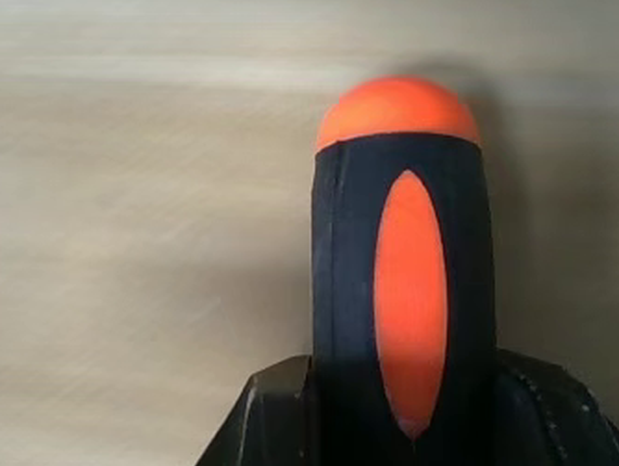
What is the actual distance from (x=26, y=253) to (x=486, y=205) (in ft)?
0.243

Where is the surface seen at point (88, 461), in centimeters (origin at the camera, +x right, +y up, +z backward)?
(-3.5, -3.6, -11.4)

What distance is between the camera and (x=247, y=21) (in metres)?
0.125

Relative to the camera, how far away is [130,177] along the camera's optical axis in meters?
0.122

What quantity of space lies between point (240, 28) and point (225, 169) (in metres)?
0.024

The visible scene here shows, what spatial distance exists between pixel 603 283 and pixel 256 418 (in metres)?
0.057

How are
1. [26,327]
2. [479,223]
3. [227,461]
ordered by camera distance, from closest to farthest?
[227,461]
[479,223]
[26,327]

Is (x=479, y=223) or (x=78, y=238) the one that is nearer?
(x=479, y=223)

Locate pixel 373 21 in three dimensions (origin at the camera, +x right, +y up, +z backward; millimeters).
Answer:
(10, 34, -122)

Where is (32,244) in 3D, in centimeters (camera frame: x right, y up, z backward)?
(-4.6, -0.2, -12.3)

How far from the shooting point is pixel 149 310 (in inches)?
4.58

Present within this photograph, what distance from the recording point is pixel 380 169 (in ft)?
0.321

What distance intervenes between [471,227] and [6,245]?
0.076m

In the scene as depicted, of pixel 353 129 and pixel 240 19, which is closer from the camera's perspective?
pixel 353 129

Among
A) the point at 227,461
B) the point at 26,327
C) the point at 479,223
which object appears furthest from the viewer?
the point at 26,327

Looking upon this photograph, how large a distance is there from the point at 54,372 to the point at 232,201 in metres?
0.040

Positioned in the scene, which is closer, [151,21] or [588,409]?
[588,409]

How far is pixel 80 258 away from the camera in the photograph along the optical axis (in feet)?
0.396

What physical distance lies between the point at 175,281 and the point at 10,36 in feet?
0.175

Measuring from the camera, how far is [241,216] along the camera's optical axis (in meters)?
0.116

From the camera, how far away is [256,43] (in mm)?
123

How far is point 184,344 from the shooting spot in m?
0.114

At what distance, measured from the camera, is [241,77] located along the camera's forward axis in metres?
0.122
